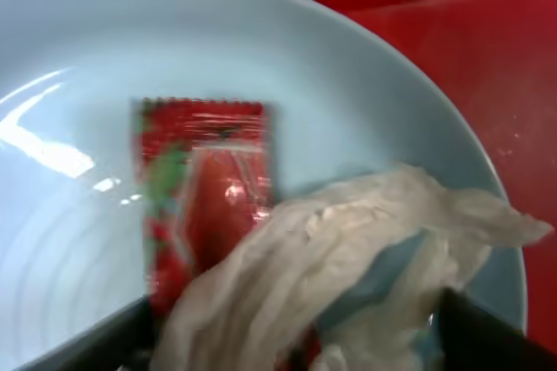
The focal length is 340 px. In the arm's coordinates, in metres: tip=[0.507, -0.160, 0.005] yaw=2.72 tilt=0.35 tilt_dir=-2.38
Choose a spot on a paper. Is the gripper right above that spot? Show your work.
Paper: at (256, 294)
Going straight down, the gripper lands at: (304, 304)
Error right in the picture: about -0.014 m
Error up in the picture: about 0.008 m
Picture right, in the arm's axes = (cos(yaw), sin(yaw)) = (cos(2.72), sin(2.72)) = (-0.912, 0.409)
Picture up, in the arm's axes = (-sin(yaw), cos(yaw)) = (-0.409, -0.912)
Move = error right * picture right + error up * picture up = -0.014 * (-0.912, 0.409) + 0.008 * (-0.409, -0.912) = (0.009, -0.013) m
Target = tip + move = (0.507, -0.160) + (0.009, -0.013) = (0.516, -0.173) m
Distance to move = sqrt(0.009^2 + (-0.013)^2) = 0.016 m
Lined up (within 0.02 m)? 0.016 < 0.02, so yes
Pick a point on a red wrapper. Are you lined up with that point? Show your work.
Red wrapper: at (200, 186)
Going straight down, the gripper lands at: (304, 304)
Error right in the picture: about -0.028 m
Error up in the picture: about 0.035 m
Picture right, in the arm's axes = (cos(yaw), sin(yaw)) = (cos(2.72), sin(2.72)) = (-0.912, 0.409)
Picture up, in the arm's axes = (-sin(yaw), cos(yaw)) = (-0.409, -0.912)
Move = error right * picture right + error up * picture up = -0.028 * (-0.912, 0.409) + 0.035 * (-0.409, -0.912) = (0.011, -0.043) m
Target = tip + move = (0.507, -0.160) + (0.011, -0.043) = (0.518, -0.203) m
Distance to move = sqrt(0.011^2 + (-0.043)^2) = 0.044 m
Lined up (within 0.02 m)? 0.044 >= 0.02, so no
